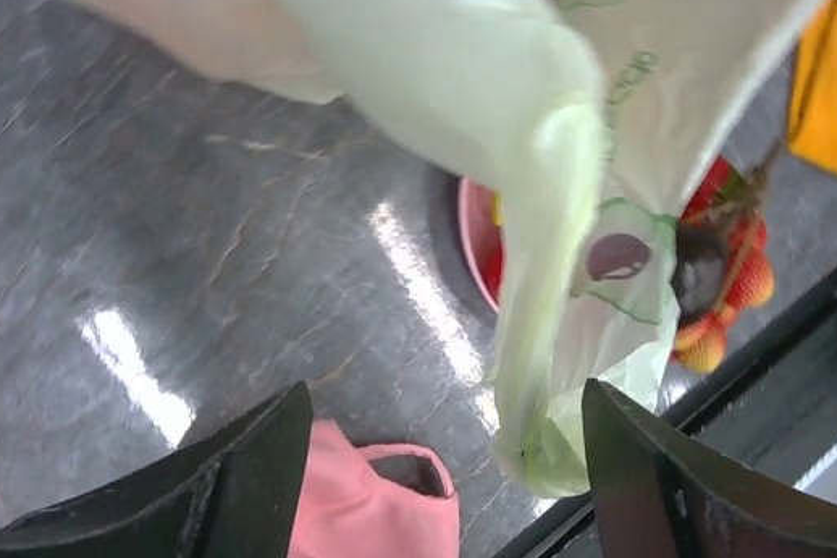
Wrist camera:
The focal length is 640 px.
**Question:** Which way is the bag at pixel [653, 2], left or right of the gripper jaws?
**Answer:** right

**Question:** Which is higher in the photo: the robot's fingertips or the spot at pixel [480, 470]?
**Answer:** the robot's fingertips

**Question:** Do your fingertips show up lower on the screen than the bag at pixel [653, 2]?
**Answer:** yes

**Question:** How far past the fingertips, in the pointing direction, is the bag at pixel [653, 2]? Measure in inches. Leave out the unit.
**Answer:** 8.4

